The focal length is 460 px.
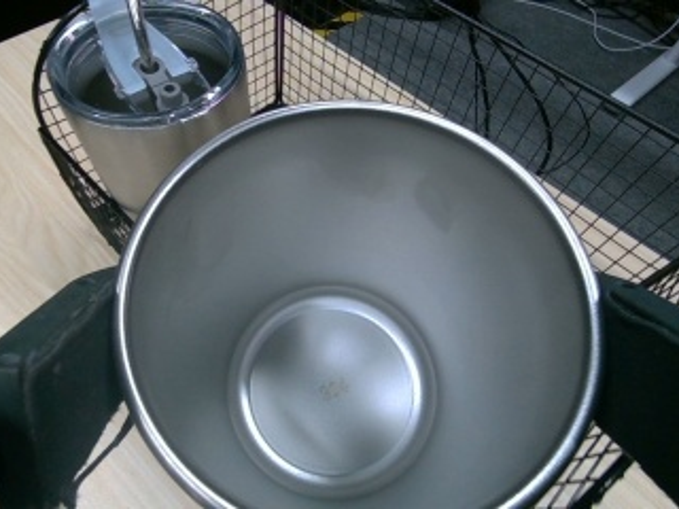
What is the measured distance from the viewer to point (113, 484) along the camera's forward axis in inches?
10.35

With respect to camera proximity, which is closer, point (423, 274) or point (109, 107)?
point (423, 274)

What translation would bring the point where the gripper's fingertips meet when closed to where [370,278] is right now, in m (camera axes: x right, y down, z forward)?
(0.008, 0.000, 0.008)

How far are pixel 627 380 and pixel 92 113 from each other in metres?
0.196

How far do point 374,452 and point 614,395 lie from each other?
5.2 cm

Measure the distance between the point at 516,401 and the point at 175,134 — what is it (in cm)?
16.0

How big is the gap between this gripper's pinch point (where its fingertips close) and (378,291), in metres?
0.014

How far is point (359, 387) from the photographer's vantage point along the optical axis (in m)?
0.115

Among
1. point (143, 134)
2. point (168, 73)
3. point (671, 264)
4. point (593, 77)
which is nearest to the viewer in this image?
point (143, 134)

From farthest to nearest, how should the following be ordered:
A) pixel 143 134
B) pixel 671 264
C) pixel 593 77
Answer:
pixel 593 77
pixel 671 264
pixel 143 134

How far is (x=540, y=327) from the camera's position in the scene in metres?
0.092

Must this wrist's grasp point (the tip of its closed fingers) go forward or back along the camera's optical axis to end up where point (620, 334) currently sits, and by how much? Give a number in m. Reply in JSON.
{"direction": "back", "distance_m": 0.035}

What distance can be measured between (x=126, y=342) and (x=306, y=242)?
0.051 metres

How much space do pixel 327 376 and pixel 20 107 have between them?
1.462 feet

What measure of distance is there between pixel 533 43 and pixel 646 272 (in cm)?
150.5

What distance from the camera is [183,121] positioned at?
18.4 cm

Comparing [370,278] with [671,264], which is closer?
[370,278]

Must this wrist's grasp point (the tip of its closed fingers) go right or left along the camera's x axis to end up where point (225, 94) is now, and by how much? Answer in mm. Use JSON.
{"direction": "left", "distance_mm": 49}

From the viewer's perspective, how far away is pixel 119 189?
0.731 feet

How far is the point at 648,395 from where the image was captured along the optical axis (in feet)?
0.240

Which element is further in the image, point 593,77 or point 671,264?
point 593,77

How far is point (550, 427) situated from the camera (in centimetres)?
8.2

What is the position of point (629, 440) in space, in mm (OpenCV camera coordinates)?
(47, 30, 78)

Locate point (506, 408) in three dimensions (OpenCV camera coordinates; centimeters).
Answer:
(3.2, 3.0, 9.2)

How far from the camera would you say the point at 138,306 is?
0.080m

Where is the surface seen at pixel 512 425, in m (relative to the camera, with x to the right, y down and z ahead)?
(0.032, 0.032, 0.089)

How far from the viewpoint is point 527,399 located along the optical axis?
9.0 cm
